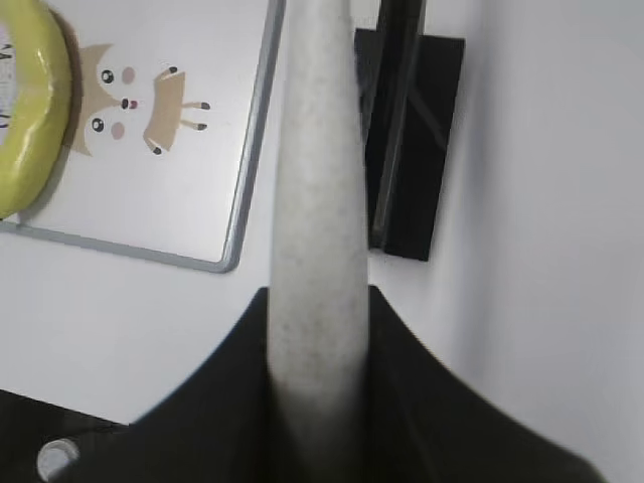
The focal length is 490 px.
farthest of the surface at (34,326) and the surface at (348,372)	the surface at (34,326)
Distance (the surface at (348,372), the surface at (458,327))	27 cm
camera-to-surface at (101,209) distance	38 cm
viewer distance to the surface at (102,48)	39 cm
lens-to-surface at (11,46) distance	40 cm
the surface at (34,326) → the surface at (101,209) length	11 cm
